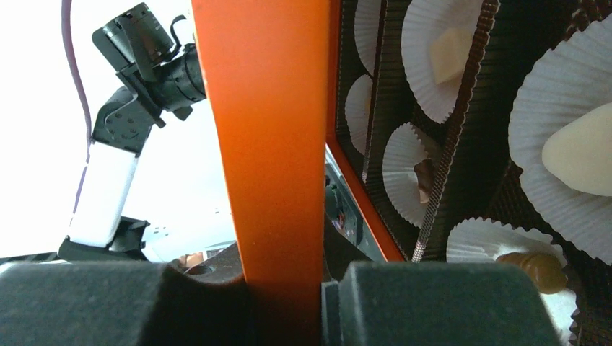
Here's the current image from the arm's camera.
[request] What distance is the spot at x=11, y=197 from the camera at (cm)? Leave out the unit.
[reply] 73.8
[request] distance camera the spot at x=62, y=175
Give it in cm. Leave out the unit.
[reply] 74.1
[request] How far is the spot at x=205, y=241 from me, looking through this camera (cm)? Leave out the unit.
[reply] 51.2
